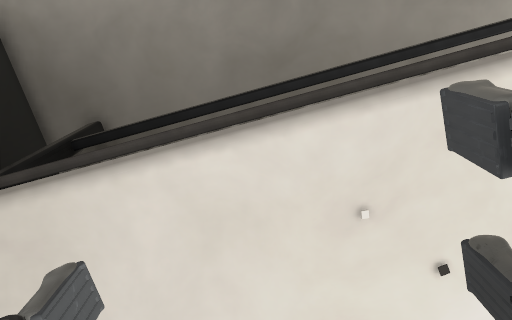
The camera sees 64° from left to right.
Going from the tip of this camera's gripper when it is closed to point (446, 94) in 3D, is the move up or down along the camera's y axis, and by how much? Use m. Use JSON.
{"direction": "up", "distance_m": 0.048}

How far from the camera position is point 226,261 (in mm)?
400

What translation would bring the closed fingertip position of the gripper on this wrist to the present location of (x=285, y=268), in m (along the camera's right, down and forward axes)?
(0.025, 0.077, 0.258)

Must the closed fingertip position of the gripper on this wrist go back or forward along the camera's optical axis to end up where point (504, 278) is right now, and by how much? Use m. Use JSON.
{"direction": "back", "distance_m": 0.024}

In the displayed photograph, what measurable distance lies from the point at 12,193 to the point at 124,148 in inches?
4.34

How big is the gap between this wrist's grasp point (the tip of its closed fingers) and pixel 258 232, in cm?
25.0

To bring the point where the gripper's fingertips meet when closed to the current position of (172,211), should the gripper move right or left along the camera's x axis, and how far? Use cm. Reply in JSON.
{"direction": "left", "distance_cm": 8.2}

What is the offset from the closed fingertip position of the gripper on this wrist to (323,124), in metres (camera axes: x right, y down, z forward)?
(0.055, -0.059, 0.217)

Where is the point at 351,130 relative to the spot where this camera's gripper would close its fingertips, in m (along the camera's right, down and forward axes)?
(0.079, -0.054, 0.217)

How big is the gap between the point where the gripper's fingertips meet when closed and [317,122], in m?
0.231

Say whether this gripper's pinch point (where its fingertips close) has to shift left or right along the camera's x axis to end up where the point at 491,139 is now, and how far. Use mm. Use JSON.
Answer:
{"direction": "right", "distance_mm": 56}

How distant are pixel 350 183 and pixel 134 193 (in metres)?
0.198

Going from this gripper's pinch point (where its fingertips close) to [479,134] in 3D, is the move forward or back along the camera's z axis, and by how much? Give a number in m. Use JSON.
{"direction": "back", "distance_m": 0.034}

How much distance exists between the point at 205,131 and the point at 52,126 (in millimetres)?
917

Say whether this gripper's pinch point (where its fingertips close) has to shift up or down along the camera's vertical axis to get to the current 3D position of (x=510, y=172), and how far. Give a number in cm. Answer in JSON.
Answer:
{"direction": "up", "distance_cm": 2.5}

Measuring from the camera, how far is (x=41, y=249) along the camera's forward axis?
1.304 ft

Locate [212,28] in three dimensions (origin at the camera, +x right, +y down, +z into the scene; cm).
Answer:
(-11.4, -34.4, 108.2)

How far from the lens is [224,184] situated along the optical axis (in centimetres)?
37.7

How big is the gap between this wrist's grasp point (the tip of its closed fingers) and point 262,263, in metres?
0.266

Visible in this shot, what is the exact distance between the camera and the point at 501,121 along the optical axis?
0.100 m
